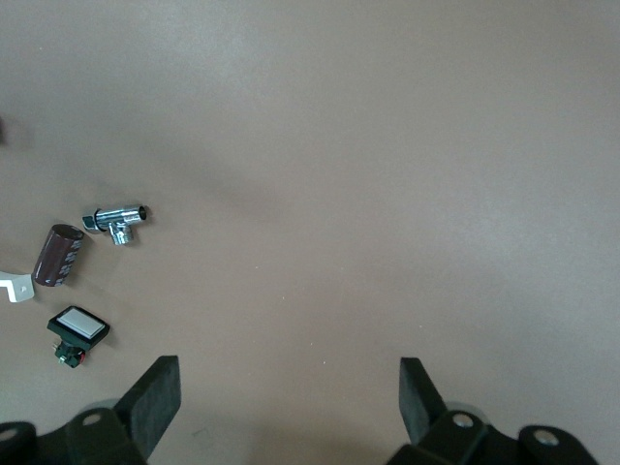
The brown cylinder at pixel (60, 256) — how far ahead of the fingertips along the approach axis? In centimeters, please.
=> That'd be 21.6 cm.
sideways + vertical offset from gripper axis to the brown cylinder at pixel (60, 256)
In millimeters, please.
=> The alignment correction needed for the brown cylinder at pixel (60, 256) in the gripper's frame is 247 mm to the left and 23 mm up.
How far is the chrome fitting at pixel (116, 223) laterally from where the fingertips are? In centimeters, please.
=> Approximately 18.6 cm to the left.
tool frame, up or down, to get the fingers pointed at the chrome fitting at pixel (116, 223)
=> To aim directly at the chrome fitting at pixel (116, 223), the end effector must shift, in its own frame, up.
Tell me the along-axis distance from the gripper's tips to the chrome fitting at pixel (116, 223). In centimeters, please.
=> Roughly 21.4 cm.
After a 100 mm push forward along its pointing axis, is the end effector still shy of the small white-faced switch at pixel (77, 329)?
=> yes
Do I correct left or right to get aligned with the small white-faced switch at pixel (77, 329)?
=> The answer is left.
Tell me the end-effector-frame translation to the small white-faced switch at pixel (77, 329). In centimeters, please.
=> The fingertips will meet the small white-faced switch at pixel (77, 329) after a gripper-frame move of 23.7 cm to the left, 5.5 cm down and 22.1 cm forward.
